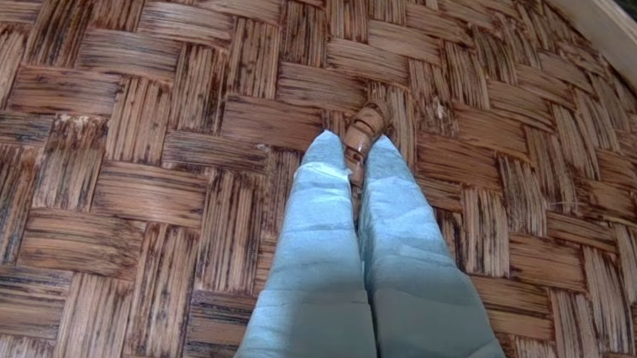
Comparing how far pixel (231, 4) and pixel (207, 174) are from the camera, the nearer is pixel (207, 174).
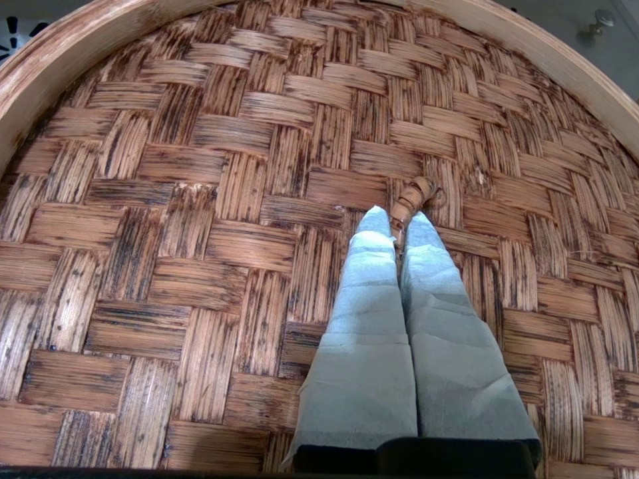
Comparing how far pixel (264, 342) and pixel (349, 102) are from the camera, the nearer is pixel (264, 342).
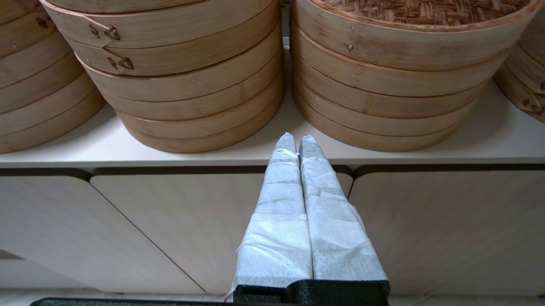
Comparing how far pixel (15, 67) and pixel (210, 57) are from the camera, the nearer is pixel (210, 57).
